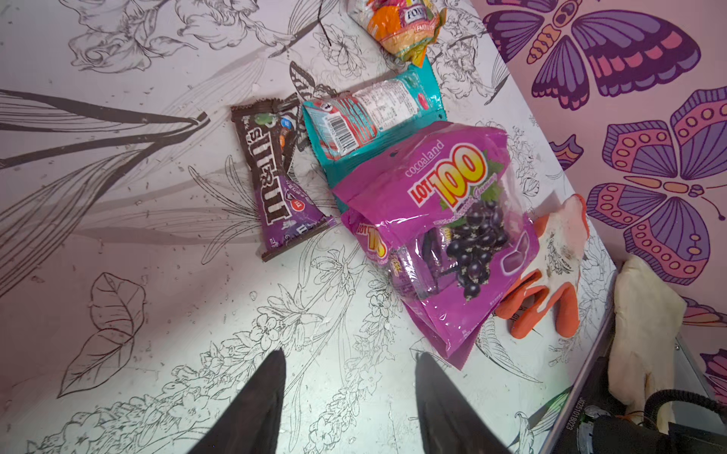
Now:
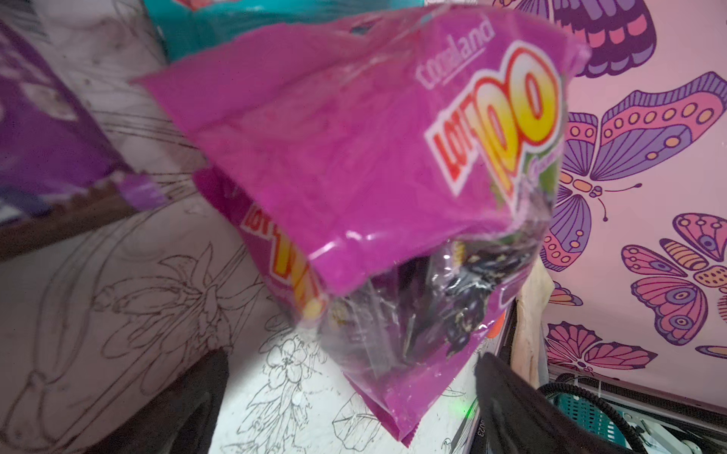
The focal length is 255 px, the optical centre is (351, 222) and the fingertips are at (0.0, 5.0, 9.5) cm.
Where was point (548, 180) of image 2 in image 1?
[488, 196]
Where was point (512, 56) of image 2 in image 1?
[454, 150]
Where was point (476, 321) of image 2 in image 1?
[483, 278]
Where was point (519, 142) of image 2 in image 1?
[465, 182]
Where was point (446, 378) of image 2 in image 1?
[473, 316]
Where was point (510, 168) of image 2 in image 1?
[459, 194]
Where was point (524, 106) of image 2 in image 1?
[464, 168]
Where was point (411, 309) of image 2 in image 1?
[431, 261]
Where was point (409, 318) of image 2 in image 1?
[431, 266]
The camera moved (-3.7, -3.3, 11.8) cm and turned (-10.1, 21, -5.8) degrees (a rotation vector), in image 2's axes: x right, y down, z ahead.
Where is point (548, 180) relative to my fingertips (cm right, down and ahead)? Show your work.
Same point in image 1: (488, 196)
Lens distortion: small
Without the rotation = (488, 196) rotated by (10.1, -21, 5.8) degrees = (389, 163)
Parallax in x = 389 - 548 = -159 px
Pixels from centre = 389 - 351 = 38 px
Depth = (focal length * move right - pixels from centre * move ahead) / parallax = (255 * (-3.7) - 38 * 11.8) / (-159) = (-943.5 - 448.4) / (-159) = -1391.9 / (-159) = 8.8 cm
Right of the camera = (x - centre x) * depth / focal length = (548 - 351) * 8.8 / 255 = 6.8 cm
Down from the camera = (y - centre y) * depth / focal length = (180 - 222) * 8.8 / 255 = -1.4 cm
From the fingertips = (right, down, depth) - fingertips = (6.8, -1.4, 8.8) - (0.0, 5.0, 9.5) = (6.8, -6.4, -0.7) cm
Between the fingers? no
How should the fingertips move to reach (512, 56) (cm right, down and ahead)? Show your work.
Same point in image 1: (454, 150)
Lens distortion: small
Without the rotation = (454, 150) rotated by (10.1, -21, 5.8) degrees = (367, 112)
Parallax in x = 367 - 512 = -145 px
Pixels from centre = 367 - 351 = 16 px
Depth = (focal length * move right - pixels from centre * move ahead) / parallax = (255 * (-3.7) - 16 * 11.8) / (-145) = (-943.5 - 188.8) / (-145) = -1132.3 / (-145) = 7.8 cm
Right of the camera ≈ 5.0 cm
Down from the camera ≈ -4.8 cm
From the fingertips = (right, down, depth) - fingertips = (5.0, -4.8, 7.8) - (0.0, 5.0, 9.5) = (5.0, -9.8, -1.7) cm
Between the fingers? no
